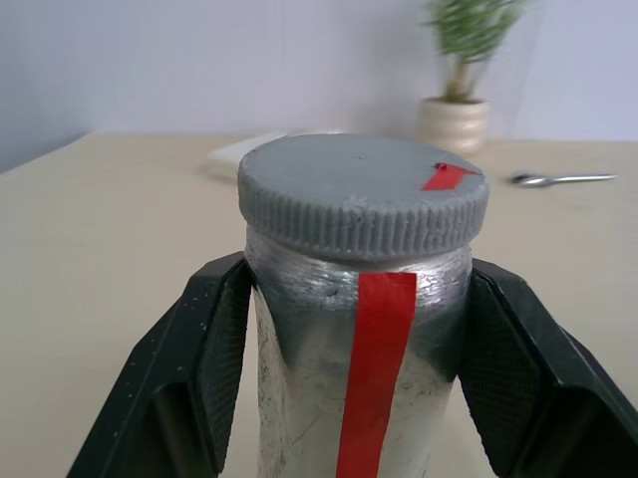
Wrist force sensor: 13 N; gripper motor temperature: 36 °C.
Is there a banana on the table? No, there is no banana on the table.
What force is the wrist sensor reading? The wrist force sensor reads 13 N.
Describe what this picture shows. A gripper holds a silvery container with a grey ridged lid and red tape above a pale table, with a potted plant and a shiny metal utensil in the background.
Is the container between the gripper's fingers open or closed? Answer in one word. Closed
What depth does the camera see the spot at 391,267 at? 0.064 meters
